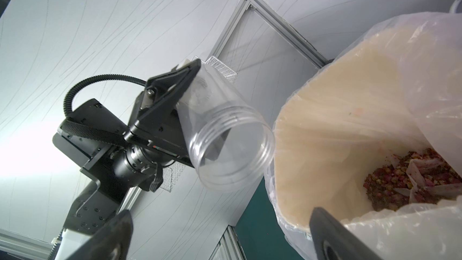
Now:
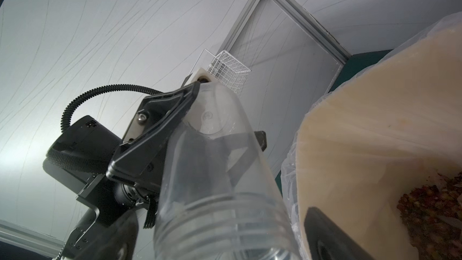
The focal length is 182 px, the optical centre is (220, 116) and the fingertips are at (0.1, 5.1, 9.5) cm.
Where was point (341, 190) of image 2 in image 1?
[311, 167]
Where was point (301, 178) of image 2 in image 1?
[277, 157]
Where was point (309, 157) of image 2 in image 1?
[285, 141]
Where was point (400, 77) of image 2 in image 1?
[351, 72]
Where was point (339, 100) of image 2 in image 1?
[307, 93]
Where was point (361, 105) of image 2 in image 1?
[325, 97]
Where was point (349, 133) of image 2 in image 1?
[317, 121]
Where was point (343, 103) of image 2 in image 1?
[311, 96]
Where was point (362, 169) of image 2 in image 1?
[329, 151]
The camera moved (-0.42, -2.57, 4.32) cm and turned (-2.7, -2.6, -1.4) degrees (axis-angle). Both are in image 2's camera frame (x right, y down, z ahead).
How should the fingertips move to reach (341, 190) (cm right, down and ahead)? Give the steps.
In image 1: (311, 167)
Lens distortion: small
Corrected for the turn = (311, 167) rotated by (2.7, 2.6, 1.4) degrees = (319, 161)
Disparity in y = 161 − 190 = -29 px
Pixels from centre = 161 − 116 = 45 px
Depth = (focal length × move down − pixels from centre × move ahead) / disparity = (182 × (-2.57) − 45 × 4.32) / (-29) = (-467.74 − 194.4) / (-29) = -662.14 / (-29) = 22.8 cm
Right of the camera ≈ 15.2 cm
Down from the camera ≈ 8.8 cm
Offset = (right, down, depth) − fingertips = (15.2, 8.8, 22.8) − (0.1, 5.1, 9.5) = (15.1, 3.7, 13.3) cm
Between the fingers? no
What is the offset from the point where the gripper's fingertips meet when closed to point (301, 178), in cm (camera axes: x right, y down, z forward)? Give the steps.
In image 1: (277, 157)
Lens distortion: small
Corrected for the turn = (277, 157) rotated by (2.7, 2.6, 1.4) degrees = (285, 150)
Disparity in y = 150 − 178 = -28 px
Pixels from centre = 150 − 116 = 34 px
Depth = (focal length × move down − pixels from centre × move ahead) / disparity = (182 × (-2.57) − 34 × 4.32) / (-28) = (-467.74 − 146.88) / (-28) = -614.62 / (-28) = 22.0 cm
Right of the camera ≈ 9.8 cm
Down from the camera ≈ 7.1 cm
Offset = (right, down, depth) − fingertips = (9.8, 7.1, 22.0) − (0.1, 5.1, 9.5) = (9.7, 2.0, 12.5) cm
Between the fingers? no
